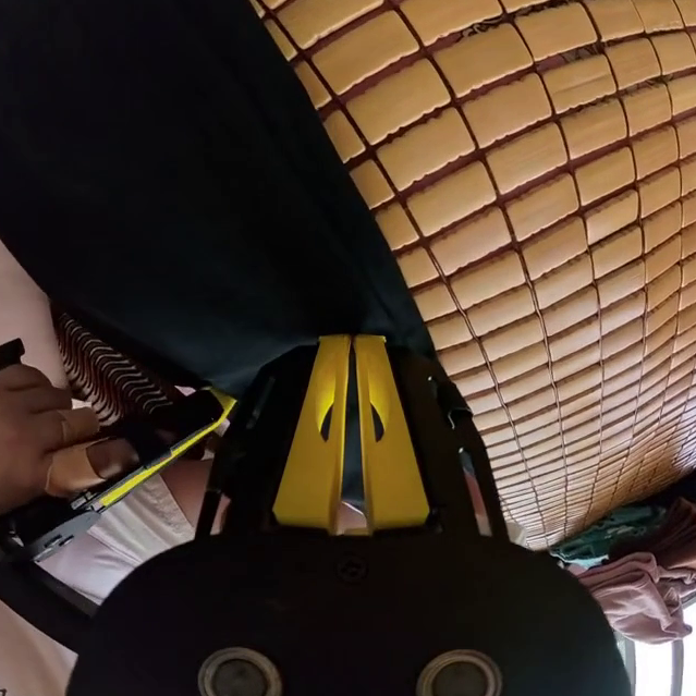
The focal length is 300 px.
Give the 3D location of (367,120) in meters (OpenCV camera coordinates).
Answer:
(0.007, -0.082, 0.092)

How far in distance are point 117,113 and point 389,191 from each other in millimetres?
119

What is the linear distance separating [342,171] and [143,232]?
9.3 centimetres

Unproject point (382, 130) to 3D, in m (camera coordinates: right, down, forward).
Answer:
(0.012, -0.079, 0.094)

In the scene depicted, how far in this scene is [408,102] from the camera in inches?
3.38

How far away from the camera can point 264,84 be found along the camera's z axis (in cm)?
8.0

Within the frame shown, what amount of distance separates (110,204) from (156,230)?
0.091 feet

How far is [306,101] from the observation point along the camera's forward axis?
0.277 ft

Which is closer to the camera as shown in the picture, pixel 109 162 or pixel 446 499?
pixel 446 499

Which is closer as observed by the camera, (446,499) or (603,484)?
(446,499)

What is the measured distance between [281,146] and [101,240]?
0.332 ft

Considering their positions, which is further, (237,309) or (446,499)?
(237,309)

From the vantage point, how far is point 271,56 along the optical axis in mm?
72

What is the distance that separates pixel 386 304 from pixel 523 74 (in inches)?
4.43

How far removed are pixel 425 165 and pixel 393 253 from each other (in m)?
0.04

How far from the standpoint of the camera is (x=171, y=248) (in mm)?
120

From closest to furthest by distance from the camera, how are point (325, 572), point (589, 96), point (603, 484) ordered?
point (325, 572) → point (589, 96) → point (603, 484)

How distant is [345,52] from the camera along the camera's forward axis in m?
0.07

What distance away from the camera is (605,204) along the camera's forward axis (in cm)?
9.9

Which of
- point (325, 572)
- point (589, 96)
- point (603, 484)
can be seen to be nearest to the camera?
point (325, 572)

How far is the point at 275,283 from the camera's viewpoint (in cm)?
13.1

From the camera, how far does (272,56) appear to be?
72mm

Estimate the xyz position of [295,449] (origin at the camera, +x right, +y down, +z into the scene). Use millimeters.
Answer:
(-13, 26, 75)
